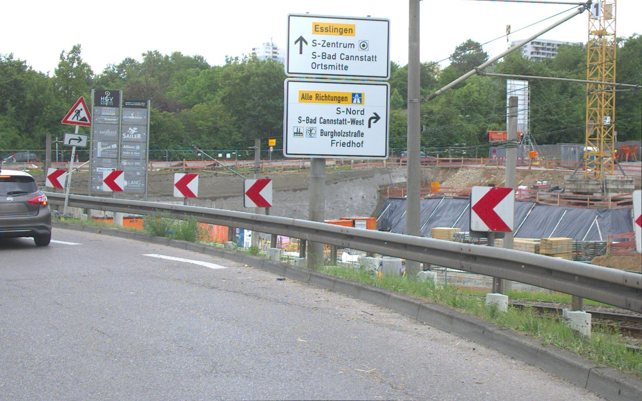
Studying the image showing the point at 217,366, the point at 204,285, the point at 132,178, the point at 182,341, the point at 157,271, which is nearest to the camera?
the point at 217,366

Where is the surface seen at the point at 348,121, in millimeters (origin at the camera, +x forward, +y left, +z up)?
(18584, -478, 1211)

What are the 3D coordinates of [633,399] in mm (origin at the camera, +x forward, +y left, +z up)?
(7260, -1990, -1281)

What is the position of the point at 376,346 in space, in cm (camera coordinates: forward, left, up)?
(1012, -51, -132)

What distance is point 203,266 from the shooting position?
18042 millimetres

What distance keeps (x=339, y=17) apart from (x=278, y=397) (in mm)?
11830

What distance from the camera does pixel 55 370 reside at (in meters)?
8.92

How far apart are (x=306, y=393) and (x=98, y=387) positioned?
5.08ft

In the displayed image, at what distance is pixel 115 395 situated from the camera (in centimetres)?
797

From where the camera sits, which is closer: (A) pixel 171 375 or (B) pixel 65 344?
(A) pixel 171 375

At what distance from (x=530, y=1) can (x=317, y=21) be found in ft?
12.2

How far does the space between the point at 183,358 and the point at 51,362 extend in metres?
1.07

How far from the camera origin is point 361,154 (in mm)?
18650

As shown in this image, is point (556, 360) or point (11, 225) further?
point (11, 225)

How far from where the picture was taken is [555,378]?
844cm

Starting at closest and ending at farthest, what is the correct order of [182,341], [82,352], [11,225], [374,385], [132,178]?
[374,385] < [82,352] < [182,341] < [11,225] < [132,178]

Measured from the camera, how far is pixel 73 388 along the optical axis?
27.2ft

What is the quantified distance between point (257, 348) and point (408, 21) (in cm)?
1004

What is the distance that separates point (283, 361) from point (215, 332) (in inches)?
70.0

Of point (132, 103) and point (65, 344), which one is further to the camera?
point (132, 103)

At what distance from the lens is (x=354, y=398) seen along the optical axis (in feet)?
25.5

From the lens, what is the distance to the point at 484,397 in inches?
303

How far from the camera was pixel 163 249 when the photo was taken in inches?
848
